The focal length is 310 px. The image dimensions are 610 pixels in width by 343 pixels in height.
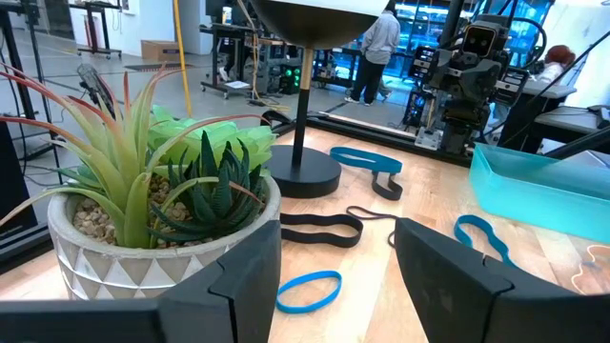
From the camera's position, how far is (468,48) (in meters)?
0.516

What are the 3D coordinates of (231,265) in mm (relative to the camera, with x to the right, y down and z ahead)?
(-18, 21, 71)

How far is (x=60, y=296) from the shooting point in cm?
25.1

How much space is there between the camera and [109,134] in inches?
6.36

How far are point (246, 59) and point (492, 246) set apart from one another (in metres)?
4.467

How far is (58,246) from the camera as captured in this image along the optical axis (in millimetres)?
165

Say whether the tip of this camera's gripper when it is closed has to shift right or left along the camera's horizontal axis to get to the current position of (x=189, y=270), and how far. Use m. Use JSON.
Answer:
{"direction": "left", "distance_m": 0.071}

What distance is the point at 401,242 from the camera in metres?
0.099

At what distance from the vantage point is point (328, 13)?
346mm

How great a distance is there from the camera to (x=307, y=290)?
0.296 m

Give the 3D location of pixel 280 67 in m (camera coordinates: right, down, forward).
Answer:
(-0.404, -1.621, 4.630)

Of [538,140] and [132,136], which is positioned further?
[538,140]

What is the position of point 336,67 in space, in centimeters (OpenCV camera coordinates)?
(45.4, -167.4, 478.4)

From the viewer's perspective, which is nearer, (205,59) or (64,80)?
(64,80)

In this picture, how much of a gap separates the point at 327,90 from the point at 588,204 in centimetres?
459.1

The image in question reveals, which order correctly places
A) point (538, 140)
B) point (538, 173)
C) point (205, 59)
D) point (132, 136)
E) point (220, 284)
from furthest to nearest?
point (205, 59), point (538, 140), point (538, 173), point (132, 136), point (220, 284)

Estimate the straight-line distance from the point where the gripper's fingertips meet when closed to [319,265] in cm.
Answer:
23.3

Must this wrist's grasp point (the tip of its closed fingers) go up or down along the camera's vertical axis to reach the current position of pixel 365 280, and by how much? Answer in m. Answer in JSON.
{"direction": "down", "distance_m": 0.090}

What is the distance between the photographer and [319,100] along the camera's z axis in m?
4.194

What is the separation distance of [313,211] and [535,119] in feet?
3.248

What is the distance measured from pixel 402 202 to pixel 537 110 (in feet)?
2.811

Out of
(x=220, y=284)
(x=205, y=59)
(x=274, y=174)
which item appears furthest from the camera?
(x=205, y=59)

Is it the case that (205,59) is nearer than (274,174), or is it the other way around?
(274,174)

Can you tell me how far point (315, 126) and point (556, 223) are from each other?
1.703 ft

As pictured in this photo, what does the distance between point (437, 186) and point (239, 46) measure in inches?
166.44

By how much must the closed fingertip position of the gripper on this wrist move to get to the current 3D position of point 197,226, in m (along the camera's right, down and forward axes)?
(-0.072, 0.010, 0.064)

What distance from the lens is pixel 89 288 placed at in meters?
0.164
